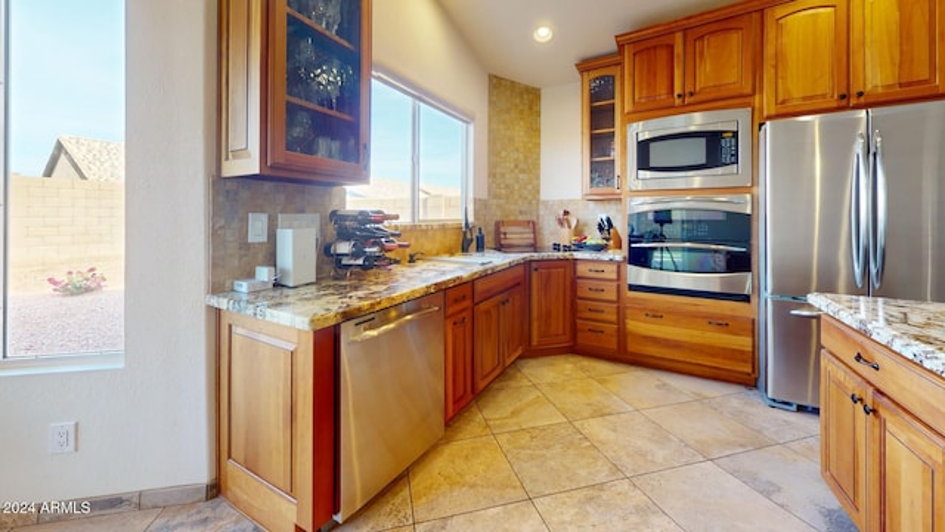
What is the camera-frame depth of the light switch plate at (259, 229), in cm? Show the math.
Edge pixels: (257, 212), (257, 243)
Physical size parallel to the image plane ≈ 13.6 cm
Size in pixels = 243 - 212 = 31 px
Focal length ≈ 400 px
Depth = focal length · physical size / size in pixels = 400 · 13.6 / 31 = 175.5 cm
